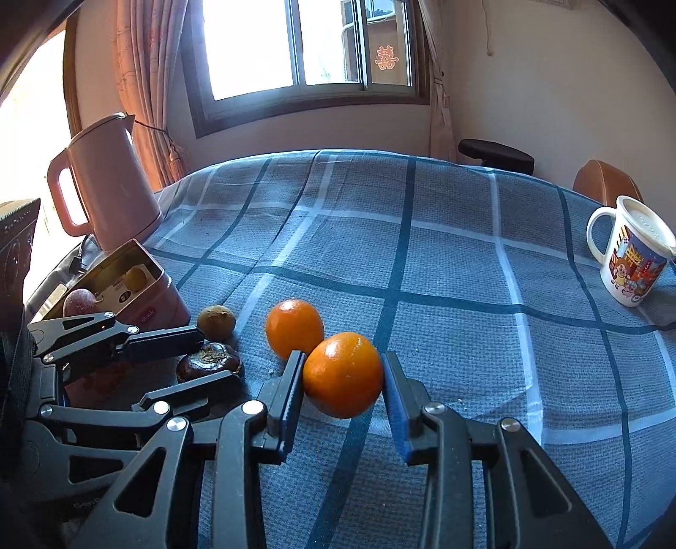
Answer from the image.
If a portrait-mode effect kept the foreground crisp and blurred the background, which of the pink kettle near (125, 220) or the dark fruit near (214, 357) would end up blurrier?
the pink kettle
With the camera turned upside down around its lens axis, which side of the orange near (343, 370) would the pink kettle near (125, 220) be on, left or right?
right
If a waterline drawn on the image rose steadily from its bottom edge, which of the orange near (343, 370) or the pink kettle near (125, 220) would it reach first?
the orange
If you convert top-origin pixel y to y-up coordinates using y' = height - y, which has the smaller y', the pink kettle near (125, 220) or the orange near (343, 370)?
the orange
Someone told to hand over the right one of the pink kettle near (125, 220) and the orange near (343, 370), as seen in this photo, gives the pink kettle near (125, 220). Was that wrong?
yes
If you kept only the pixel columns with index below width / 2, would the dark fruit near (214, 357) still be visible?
yes
